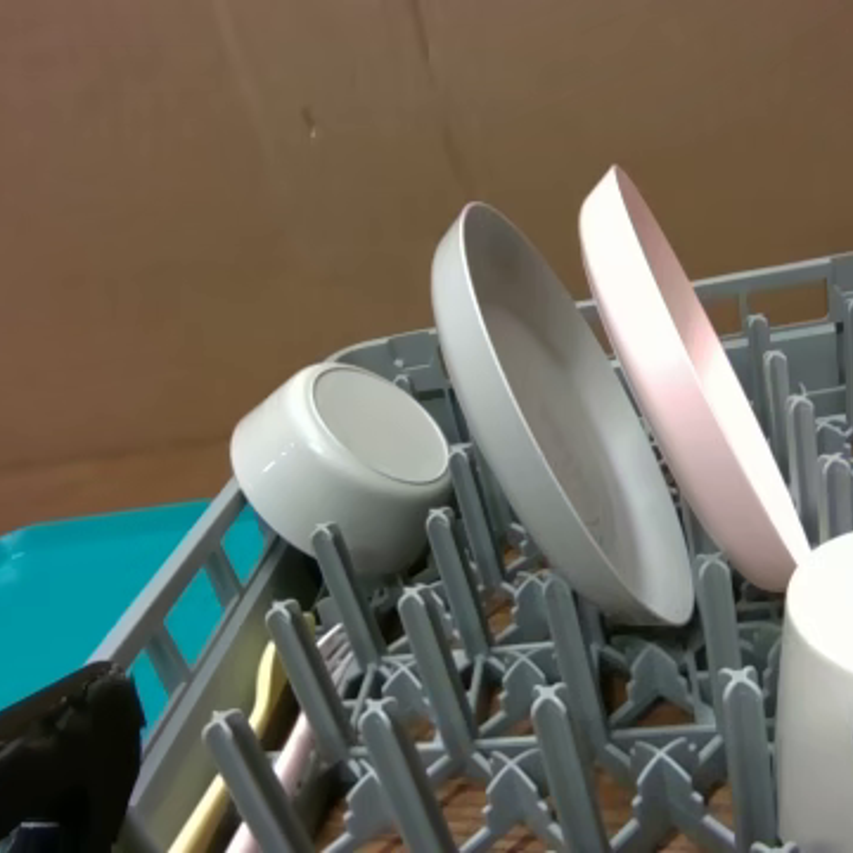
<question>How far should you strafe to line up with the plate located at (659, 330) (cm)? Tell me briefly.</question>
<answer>Probably 4.9 cm to the right.</answer>
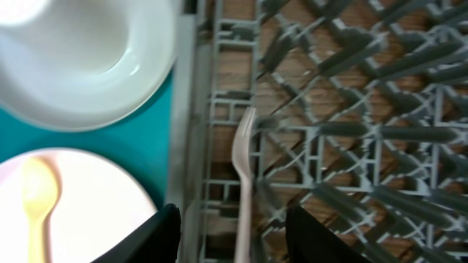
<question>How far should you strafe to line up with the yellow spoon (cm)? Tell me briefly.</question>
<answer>Probably 17.2 cm to the left.</answer>
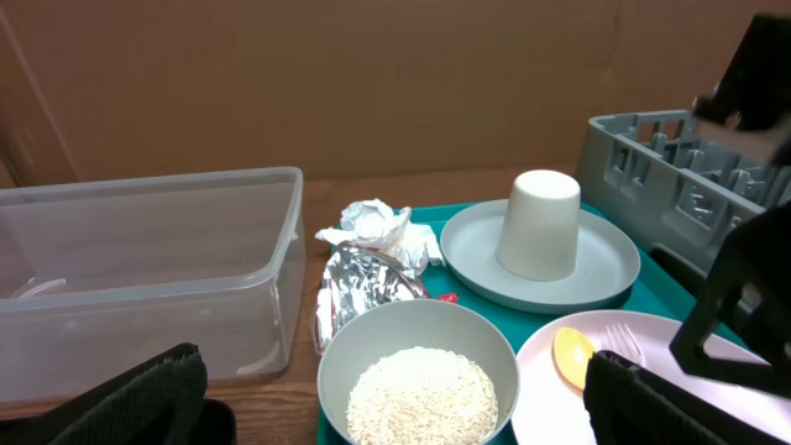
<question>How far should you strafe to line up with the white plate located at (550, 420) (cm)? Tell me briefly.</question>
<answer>Probably 9.5 cm to the right.</answer>
